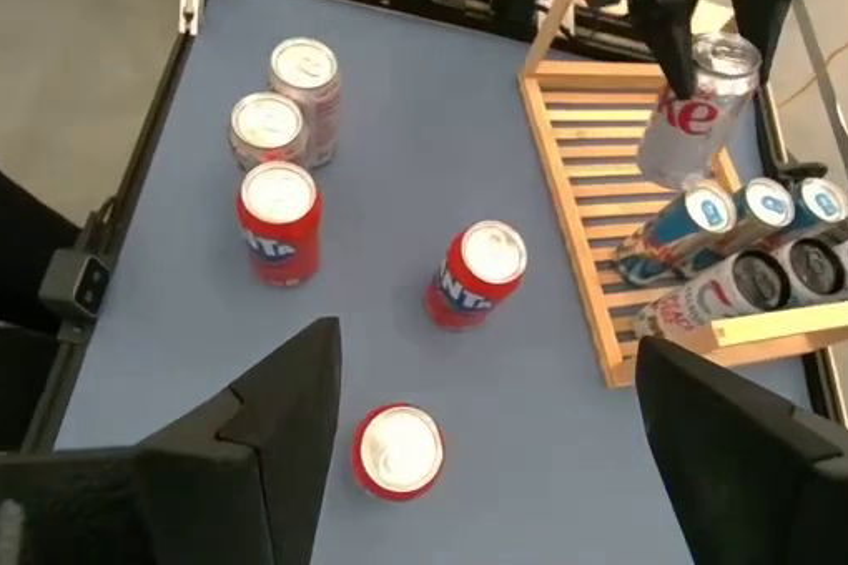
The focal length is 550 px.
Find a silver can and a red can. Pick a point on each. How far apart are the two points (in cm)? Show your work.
Silver can: at (690, 123), depth ≈ 42.5 cm
Red can: at (281, 205), depth ≈ 40.4 cm
Offset across the image ≈ 32.0 cm
Depth offset = 42.5 − 40.4 = 2.1 cm
Total distance = √(offset across the image² + depth offset²) = √(32.0² + 2.1²) = 32.1 cm
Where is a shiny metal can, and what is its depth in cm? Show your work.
Location: (266, 133)
Opposite edges: (231, 133), (305, 126)
Size in pixels = √((305 − 231)² + (133 − 126)²) = 74 px
Physical size ≈ 5.7 cm
Depth = focal length × physical size ÷ size in pixels = 550 × 5.7 ÷ 74 = 42.4 cm
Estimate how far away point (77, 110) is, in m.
1.348
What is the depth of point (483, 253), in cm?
42.7
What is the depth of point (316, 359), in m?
0.081
